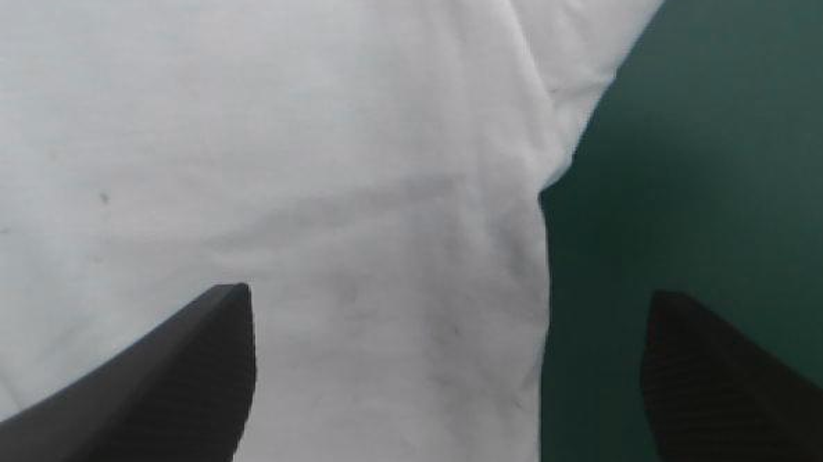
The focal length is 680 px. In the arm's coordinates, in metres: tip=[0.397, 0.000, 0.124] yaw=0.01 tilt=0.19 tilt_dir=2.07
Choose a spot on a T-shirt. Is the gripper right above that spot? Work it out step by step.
T-shirt: at (307, 78)
Where the gripper would land: (464, 258)
Gap right in the image ≈ -0.037 m
Gap up in the image ≈ 0.041 m
Image right, in the arm's axes = (cos(yaw), sin(yaw)) = (cos(0.01), sin(0.01)) = (1.000, 0.010)
Image up, in the arm's axes = (-sin(yaw), cos(yaw)) = (-0.010, 1.000)
Move = gap right * image right + gap up * image up = -0.037 * (1.000, 0.010) + 0.041 * (-0.010, 1.000) = (-0.037, 0.041) m
Goal = tip + move = (0.397, 0.000) + (-0.037, 0.041) = (0.360, 0.041) m
Length of the move = sqrt((-0.037)^2 + 0.041^2) = 0.055 m
Lined up (within 0.02 m)? 0.055 >= 0.02, so no
